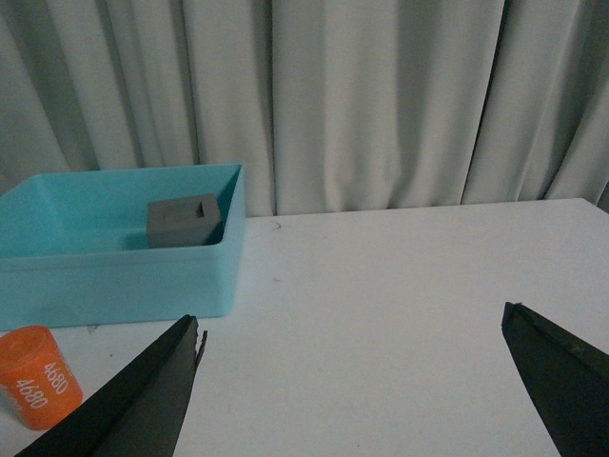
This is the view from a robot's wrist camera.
how far do I still have to push forward to be even with the cylinder @ (35, 376)
I need it in meters.
0.123 m.

Side offset from my fingertips to the square-hole cube @ (184, 220) in meters?
Left by 0.158 m.

What planar nudge makes the fingers point straight at the cylinder @ (35, 376) in meters?
Left by 0.221 m, down by 0.176 m.

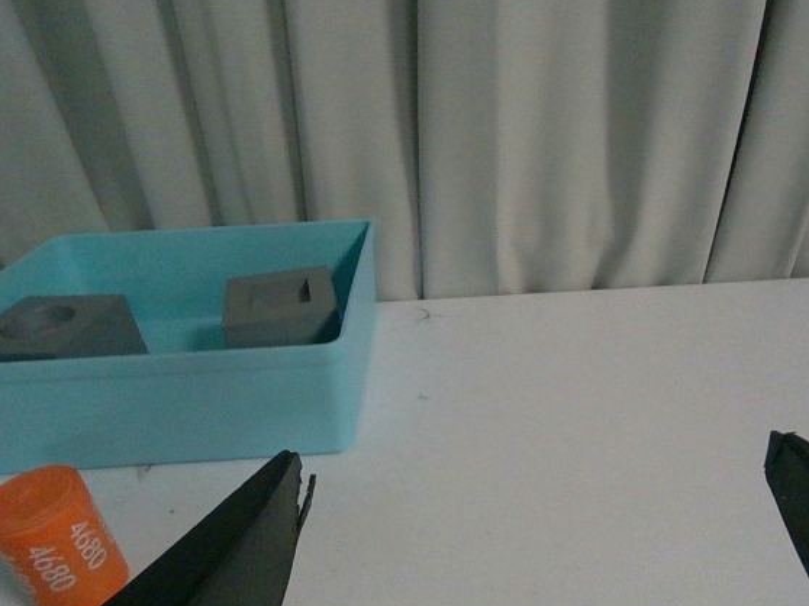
how far do I still have to push forward to be even with the orange cylinder @ (55, 541)
I need it in meters.
0.124 m.

Side offset from my fingertips to the orange cylinder @ (55, 541) in meters?
Left by 0.221 m.

